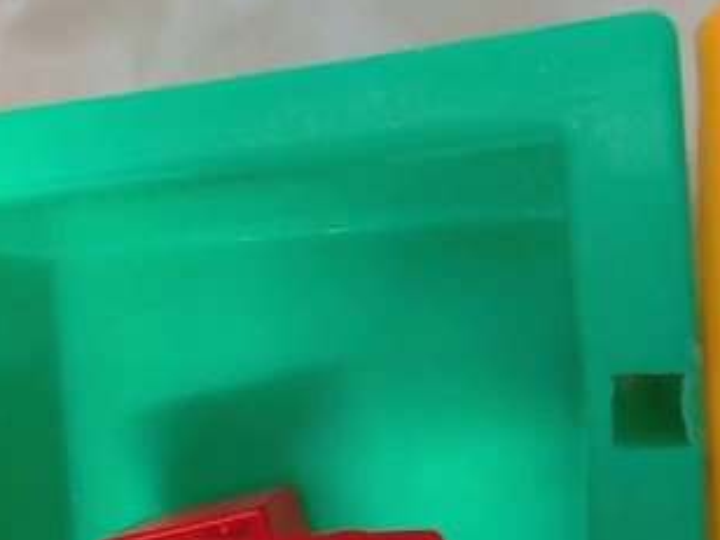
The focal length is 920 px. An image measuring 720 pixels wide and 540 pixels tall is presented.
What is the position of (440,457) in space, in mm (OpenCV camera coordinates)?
(14, 33, 164)

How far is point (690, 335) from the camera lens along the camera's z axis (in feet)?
0.27

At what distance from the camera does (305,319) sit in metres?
0.17

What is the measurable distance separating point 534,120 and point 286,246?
0.09 metres

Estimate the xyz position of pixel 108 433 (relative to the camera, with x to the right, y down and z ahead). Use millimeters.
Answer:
(-50, 32, 176)

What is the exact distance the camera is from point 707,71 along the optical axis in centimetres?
8.3

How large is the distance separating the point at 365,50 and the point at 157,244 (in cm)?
5.2

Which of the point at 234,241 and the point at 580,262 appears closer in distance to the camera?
the point at 580,262

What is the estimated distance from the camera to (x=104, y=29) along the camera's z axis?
0.596ft

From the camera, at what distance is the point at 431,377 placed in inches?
6.47

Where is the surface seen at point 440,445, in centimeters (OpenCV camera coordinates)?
(1.4, 3.1, 16.4)

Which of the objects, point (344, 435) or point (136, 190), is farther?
point (344, 435)

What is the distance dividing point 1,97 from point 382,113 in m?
0.12

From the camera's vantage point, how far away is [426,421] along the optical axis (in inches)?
6.47

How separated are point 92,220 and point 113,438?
0.218ft

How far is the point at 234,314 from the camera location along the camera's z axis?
17.2 centimetres

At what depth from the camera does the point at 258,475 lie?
171 millimetres

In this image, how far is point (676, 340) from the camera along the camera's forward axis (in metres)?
0.08

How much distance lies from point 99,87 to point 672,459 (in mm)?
137

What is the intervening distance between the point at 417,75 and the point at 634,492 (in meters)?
0.04

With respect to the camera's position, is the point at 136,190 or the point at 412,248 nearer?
the point at 136,190
